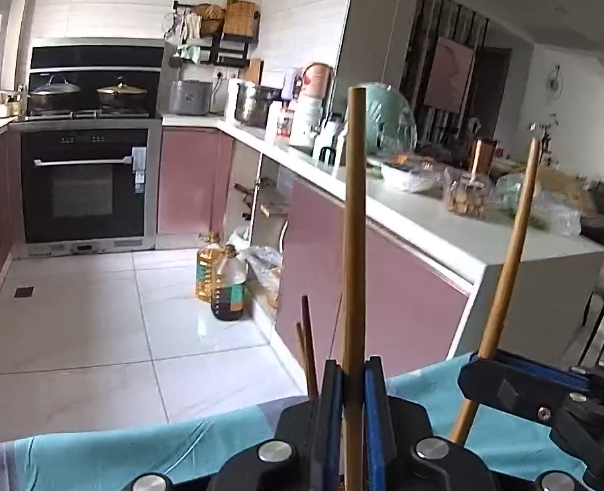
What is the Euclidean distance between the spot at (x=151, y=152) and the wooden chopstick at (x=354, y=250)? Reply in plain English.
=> About 7.4 feet apart.
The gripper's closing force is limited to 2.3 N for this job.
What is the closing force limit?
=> 2.3 N
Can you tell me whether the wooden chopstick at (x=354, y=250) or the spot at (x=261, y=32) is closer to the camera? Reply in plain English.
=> The wooden chopstick at (x=354, y=250), I think.
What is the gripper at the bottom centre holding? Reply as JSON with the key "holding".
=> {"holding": "wooden chopstick"}
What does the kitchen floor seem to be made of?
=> Glossy white tiles
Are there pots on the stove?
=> Yes, there are two pots on the stove.
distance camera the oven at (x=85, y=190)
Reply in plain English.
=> Around 6.7 feet.
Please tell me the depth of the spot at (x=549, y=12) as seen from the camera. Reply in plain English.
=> The spot at (x=549, y=12) sits about 9.4 feet away.
